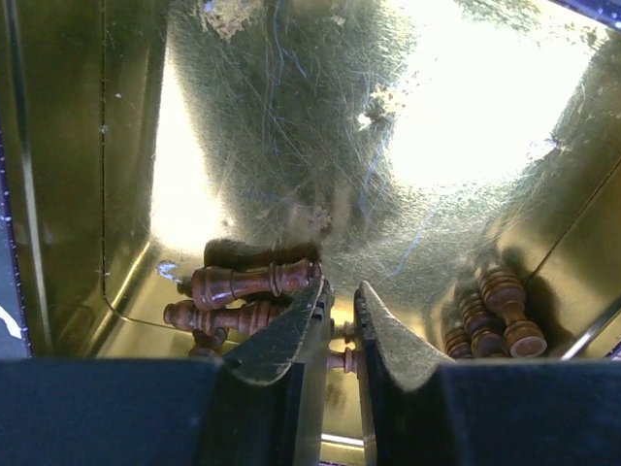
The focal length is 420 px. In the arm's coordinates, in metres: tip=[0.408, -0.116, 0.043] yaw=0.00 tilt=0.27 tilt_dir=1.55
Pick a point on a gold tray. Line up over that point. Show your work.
Gold tray: at (432, 135)
Going straight down, the gripper lands at: (340, 252)
Offset right in the picture ≈ 0.030 m
Offset up in the picture ≈ 0.049 m
Picture right, in the arm's axes = (cos(yaw), sin(yaw)) = (cos(0.00), sin(0.00)) = (1.000, 0.000)
Picture up, in the arm's axes = (-sin(yaw), cos(yaw)) = (0.000, 1.000)
Move = offset right * picture right + offset up * picture up = 0.030 * (1.000, 0.000) + 0.049 * (0.000, 1.000) = (0.030, 0.049) m
Target = tip + move = (0.408, -0.116) + (0.030, 0.049) = (0.438, -0.067) m
Distance to move = sqrt(0.030^2 + 0.049^2) = 0.057 m
Lined up already (within 0.02 m)? 0.057 >= 0.02, so no
